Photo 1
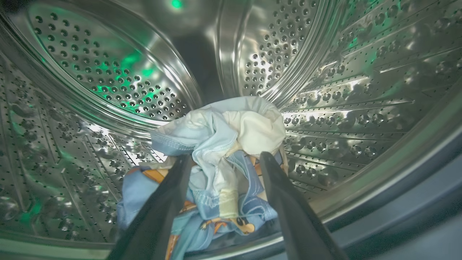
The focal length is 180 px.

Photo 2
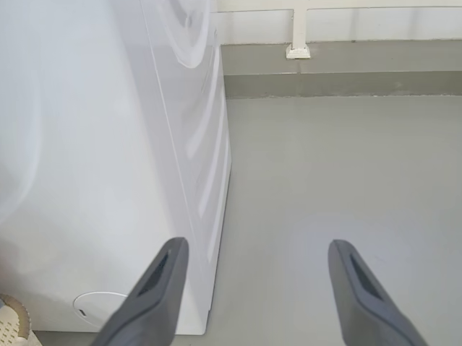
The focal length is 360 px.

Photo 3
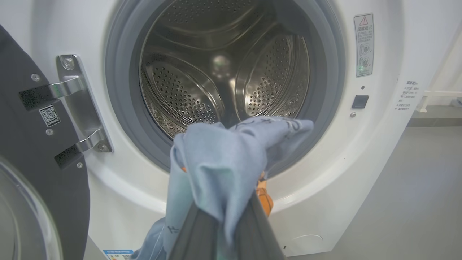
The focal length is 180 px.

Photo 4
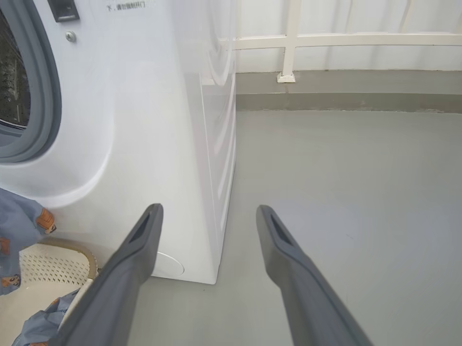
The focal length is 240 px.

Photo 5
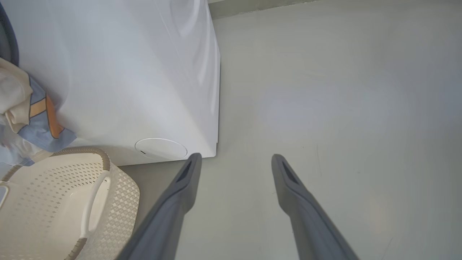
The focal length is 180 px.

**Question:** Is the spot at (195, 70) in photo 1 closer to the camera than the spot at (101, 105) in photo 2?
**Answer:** No

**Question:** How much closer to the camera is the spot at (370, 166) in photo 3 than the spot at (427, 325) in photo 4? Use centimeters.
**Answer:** 7.4 cm

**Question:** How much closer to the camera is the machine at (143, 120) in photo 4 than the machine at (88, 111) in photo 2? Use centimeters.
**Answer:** 5.3 cm

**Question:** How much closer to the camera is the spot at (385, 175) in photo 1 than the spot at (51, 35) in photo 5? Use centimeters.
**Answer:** 6.6 cm

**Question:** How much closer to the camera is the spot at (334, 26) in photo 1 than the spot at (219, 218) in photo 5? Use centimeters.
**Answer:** 9.8 cm

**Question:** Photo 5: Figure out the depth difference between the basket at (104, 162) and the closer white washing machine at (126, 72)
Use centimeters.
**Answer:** About 10.8 cm

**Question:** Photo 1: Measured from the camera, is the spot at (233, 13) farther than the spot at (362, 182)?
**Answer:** Yes

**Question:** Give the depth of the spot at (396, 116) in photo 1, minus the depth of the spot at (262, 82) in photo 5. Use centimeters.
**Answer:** -36.0 cm

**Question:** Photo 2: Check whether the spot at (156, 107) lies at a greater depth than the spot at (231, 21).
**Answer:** No

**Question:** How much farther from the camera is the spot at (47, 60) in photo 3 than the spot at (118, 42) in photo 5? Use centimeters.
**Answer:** 3.0 cm

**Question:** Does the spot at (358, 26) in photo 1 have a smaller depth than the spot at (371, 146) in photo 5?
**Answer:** Yes

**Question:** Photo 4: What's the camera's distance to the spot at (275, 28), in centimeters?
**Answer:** About 84.8 cm

